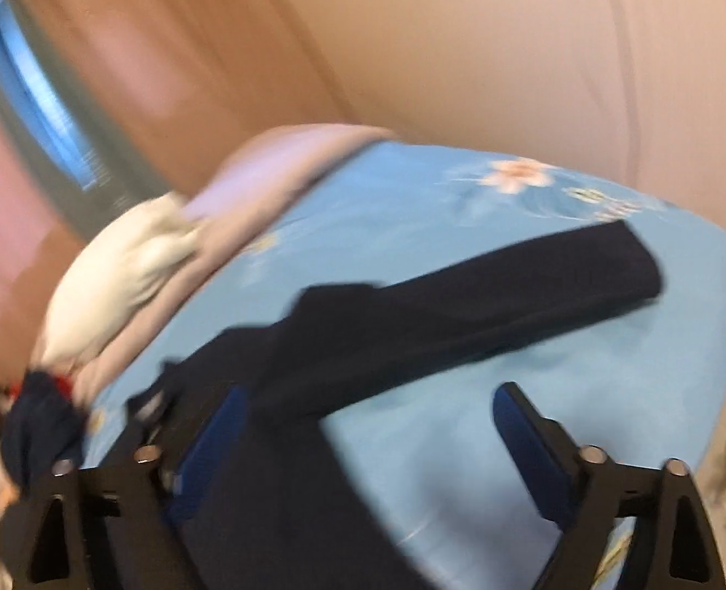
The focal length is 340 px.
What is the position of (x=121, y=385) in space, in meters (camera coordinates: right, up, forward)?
(-0.505, -0.189, 0.553)

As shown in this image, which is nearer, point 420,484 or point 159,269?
point 420,484

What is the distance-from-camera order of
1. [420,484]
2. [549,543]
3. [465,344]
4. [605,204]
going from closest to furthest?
1. [549,543]
2. [420,484]
3. [465,344]
4. [605,204]

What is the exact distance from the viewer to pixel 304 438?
0.979ft

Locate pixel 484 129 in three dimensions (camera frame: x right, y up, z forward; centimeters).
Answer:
(38.7, 52.6, 93.1)

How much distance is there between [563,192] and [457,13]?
70.3 cm

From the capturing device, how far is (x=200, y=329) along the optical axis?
53.0 cm

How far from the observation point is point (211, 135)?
120.2cm

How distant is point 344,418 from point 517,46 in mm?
889

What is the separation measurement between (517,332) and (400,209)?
27.8 centimetres

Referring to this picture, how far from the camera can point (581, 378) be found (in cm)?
21.6

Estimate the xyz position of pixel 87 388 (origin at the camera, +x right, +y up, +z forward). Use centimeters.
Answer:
(-66.8, -22.7, 59.3)

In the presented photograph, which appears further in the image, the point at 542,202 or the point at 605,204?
the point at 542,202

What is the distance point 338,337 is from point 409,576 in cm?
21.8

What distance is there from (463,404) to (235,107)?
4.714 feet

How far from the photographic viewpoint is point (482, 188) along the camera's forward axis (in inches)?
16.27

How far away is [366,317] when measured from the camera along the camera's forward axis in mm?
317

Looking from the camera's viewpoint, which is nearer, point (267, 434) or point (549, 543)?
point (549, 543)

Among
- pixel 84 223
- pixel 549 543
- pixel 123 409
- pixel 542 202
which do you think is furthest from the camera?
pixel 84 223

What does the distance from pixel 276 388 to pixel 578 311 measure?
0.901ft

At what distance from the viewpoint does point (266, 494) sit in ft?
0.88

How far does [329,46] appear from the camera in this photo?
1.15 meters

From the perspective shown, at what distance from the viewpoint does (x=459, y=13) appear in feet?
2.10
